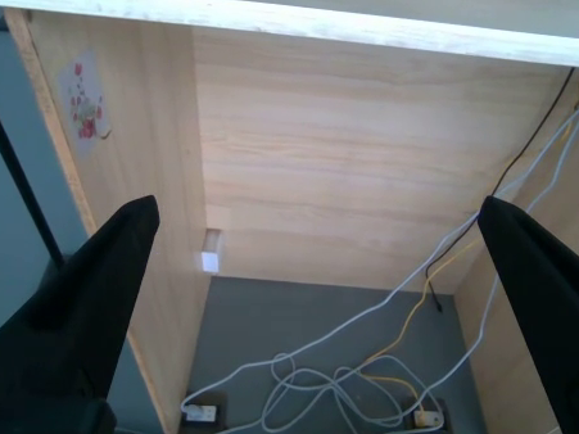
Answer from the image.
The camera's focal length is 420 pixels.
Based on this photo, what's the distance between pixel (129,8) and pixel (321,171)? [mm]
817 mm

Out of pixel (235,14) and pixel (310,177), which is closer in?
Pixel (235,14)

How far is pixel (321,171) from where the picture was taken? [mm]
1027 mm

